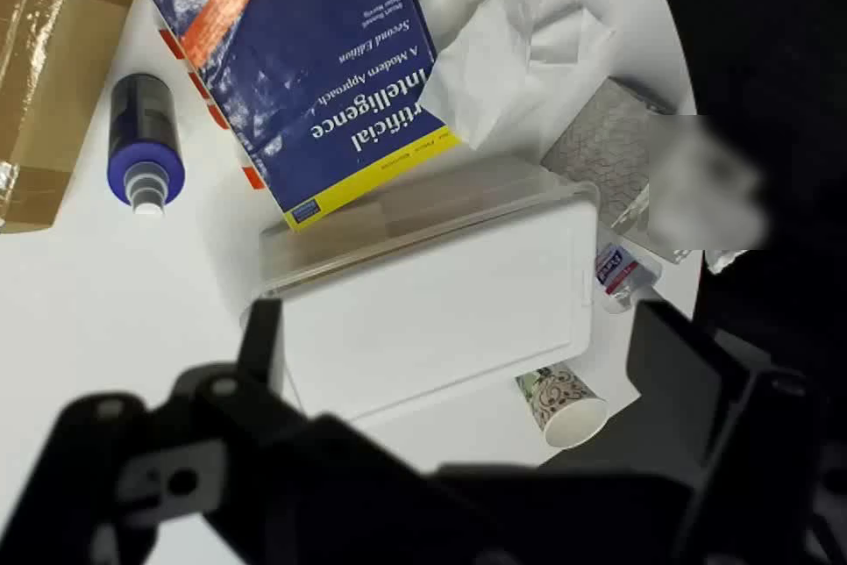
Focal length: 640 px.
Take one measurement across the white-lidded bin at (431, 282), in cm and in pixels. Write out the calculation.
True span ≈ 22.1 cm
Edge pixels: (409, 184), (470, 390)
Span in the image = sqrt((470 - 409)^2 + (390 - 184)^2) = 215 px
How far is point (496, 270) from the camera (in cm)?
58.5
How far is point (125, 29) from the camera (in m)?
0.512
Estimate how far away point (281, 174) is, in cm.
57.0
